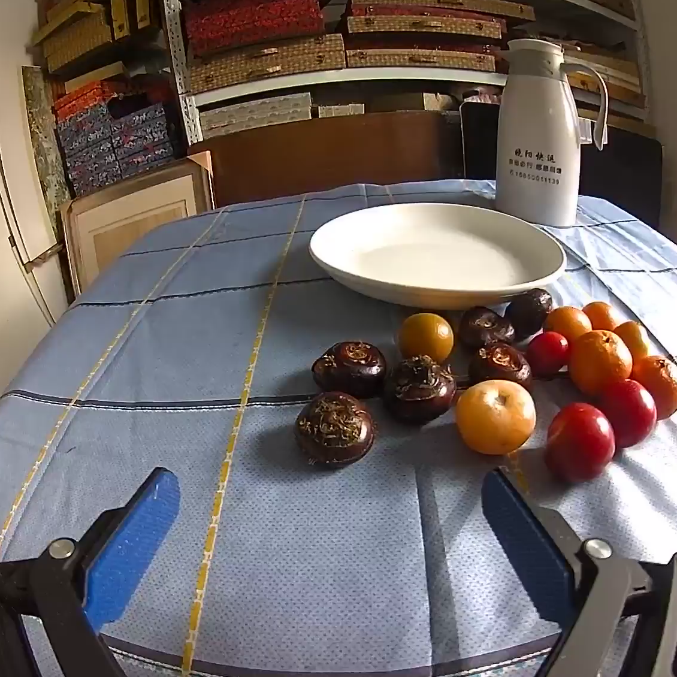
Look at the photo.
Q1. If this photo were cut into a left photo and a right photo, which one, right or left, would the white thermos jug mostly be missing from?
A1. Left.

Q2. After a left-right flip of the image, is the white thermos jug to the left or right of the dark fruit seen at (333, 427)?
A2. Left.

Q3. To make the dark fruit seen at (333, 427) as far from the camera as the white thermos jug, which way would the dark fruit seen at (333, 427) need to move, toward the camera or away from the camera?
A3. Away from the camera.

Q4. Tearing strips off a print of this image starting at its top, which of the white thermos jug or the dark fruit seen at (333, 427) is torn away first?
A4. The white thermos jug.

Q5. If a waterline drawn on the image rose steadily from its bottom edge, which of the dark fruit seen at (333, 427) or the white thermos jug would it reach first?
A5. The dark fruit.

